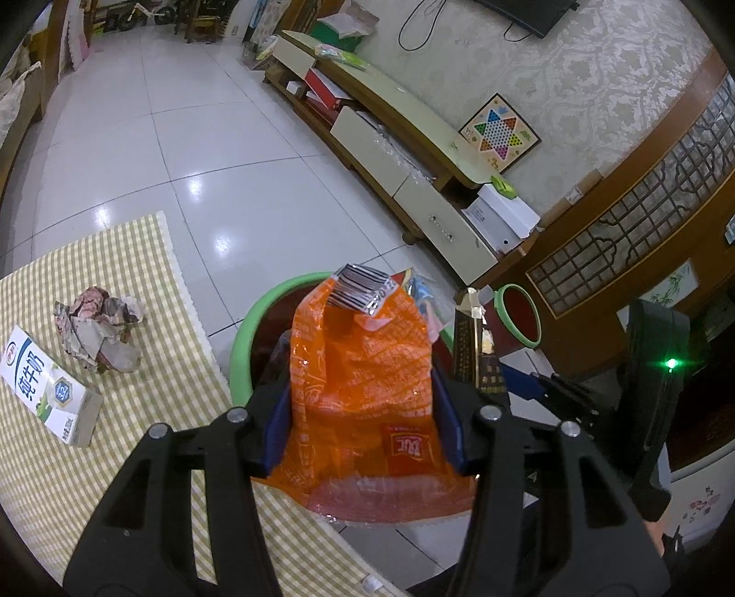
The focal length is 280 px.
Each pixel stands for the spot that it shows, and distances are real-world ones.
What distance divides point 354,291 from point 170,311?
0.20m

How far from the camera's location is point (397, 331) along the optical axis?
9.9cm

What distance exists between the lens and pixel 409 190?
1.07 meters

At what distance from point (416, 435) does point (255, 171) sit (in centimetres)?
112.2

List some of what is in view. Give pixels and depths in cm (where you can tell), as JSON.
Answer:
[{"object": "snack wrapper", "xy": [363, 391], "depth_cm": 9.0}, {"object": "milk carton", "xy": [46, 400]}, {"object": "worktop", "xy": [92, 482]}, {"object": "patterned wall", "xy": [611, 83]}]

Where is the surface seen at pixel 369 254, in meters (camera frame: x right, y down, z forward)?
(0.013, -0.125, 1.033)

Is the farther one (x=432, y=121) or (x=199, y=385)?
(x=432, y=121)

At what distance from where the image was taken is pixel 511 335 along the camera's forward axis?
83.2 cm

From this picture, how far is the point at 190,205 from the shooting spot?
769 millimetres

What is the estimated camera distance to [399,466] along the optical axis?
3.41 inches

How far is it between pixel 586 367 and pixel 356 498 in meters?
1.57

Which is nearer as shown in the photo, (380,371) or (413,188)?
(380,371)

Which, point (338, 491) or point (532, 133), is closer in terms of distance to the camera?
point (338, 491)

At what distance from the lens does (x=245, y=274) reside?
75.7cm

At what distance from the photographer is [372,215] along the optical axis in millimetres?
1163

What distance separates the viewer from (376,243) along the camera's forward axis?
1.08 meters

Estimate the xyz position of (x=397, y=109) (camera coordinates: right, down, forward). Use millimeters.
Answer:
(126, -718, 962)

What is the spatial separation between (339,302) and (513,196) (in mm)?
1130
